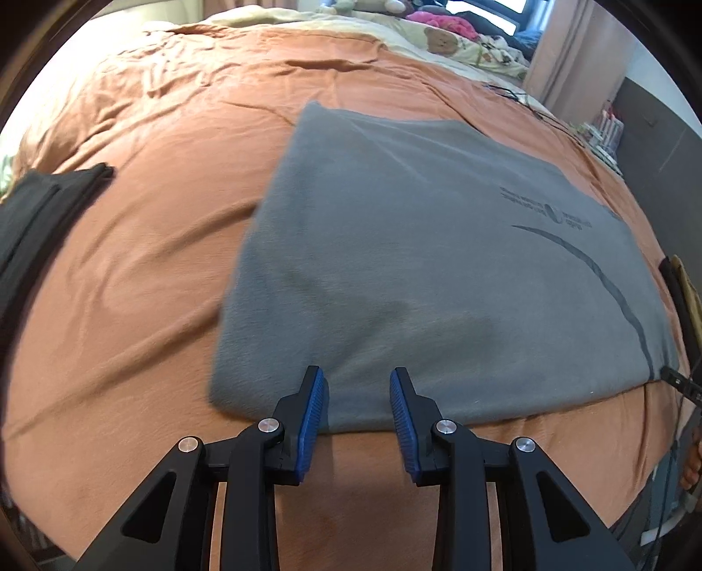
The depth of the point at (327,96) is 30.8 cm.
Between the point at (309,254) and the point at (576,246), the greater distance from the camera belongs to the point at (576,246).
The z-distance from the camera to the point at (387,115) is 29.9 cm.
The distance between the camera and the point at (149,192) comes out to 16.6 cm.
The distance separating the point at (189,265) and the point at (387,115) is roughly 31.7 cm.
